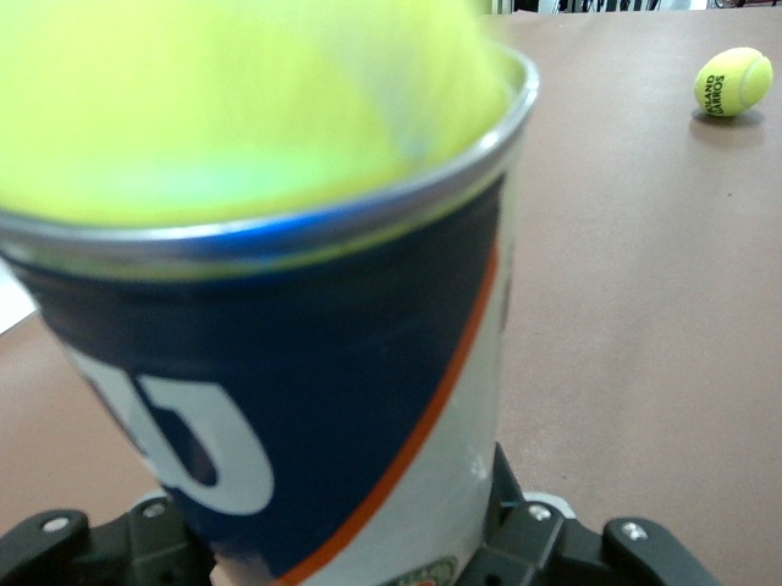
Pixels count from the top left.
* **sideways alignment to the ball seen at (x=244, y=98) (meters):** 0.014 to the left
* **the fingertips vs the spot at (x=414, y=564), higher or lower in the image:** higher
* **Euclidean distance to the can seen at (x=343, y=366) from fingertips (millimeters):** 109
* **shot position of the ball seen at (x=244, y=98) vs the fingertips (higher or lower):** higher
